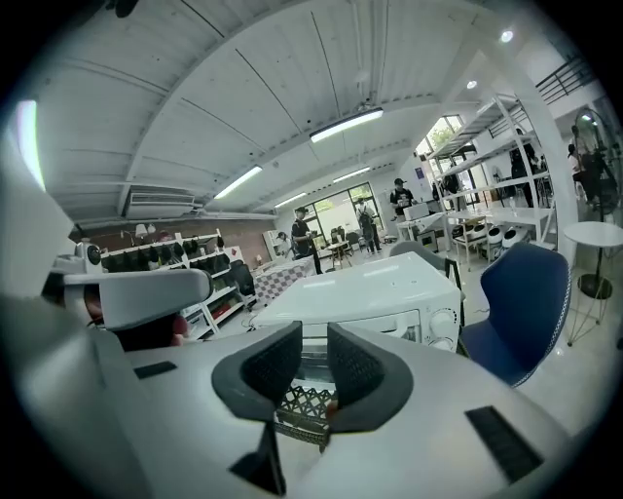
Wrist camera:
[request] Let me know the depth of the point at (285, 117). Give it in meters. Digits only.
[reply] 1.734
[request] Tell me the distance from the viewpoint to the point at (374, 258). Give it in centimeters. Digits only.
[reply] 375.3
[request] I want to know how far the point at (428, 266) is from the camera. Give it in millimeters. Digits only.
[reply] 268
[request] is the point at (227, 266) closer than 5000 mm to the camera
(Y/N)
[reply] Y
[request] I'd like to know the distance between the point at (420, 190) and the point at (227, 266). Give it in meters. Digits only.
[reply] 6.528
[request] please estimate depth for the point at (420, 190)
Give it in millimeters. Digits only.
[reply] 4479
